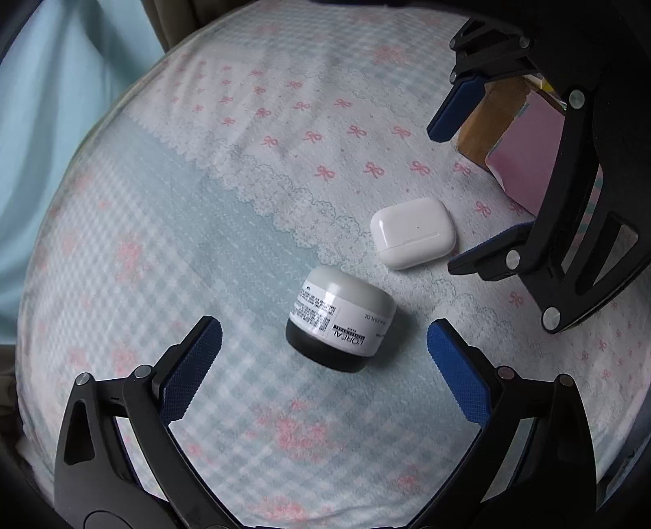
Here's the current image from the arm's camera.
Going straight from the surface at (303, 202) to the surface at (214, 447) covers 0.216 m.
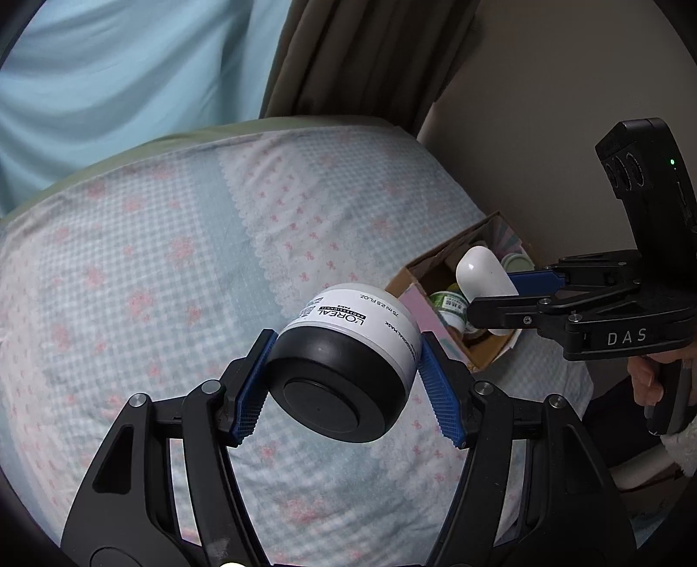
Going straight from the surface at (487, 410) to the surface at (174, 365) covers 0.352 m.
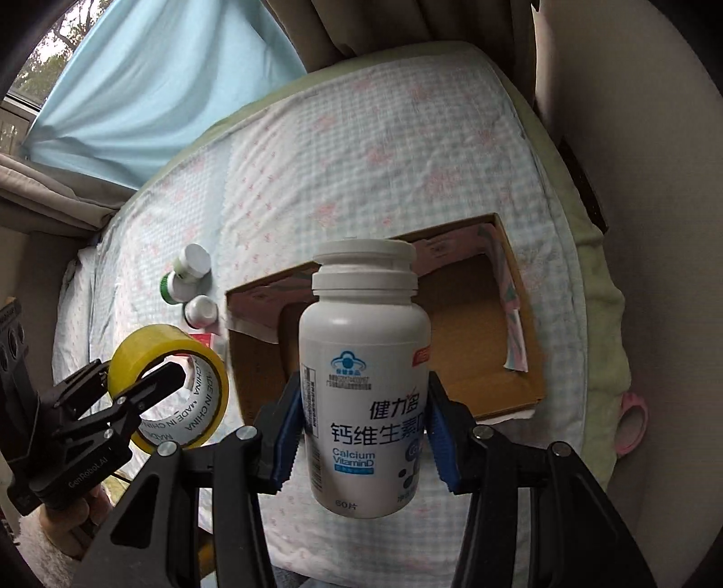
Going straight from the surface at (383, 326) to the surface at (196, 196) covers 0.664 m.
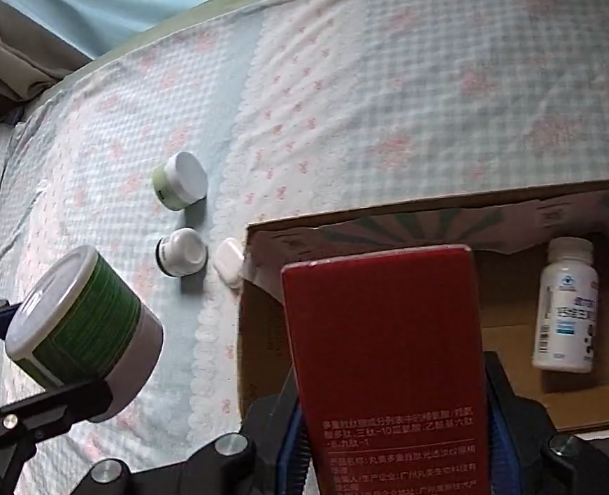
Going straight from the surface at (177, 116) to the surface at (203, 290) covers 0.311 m.
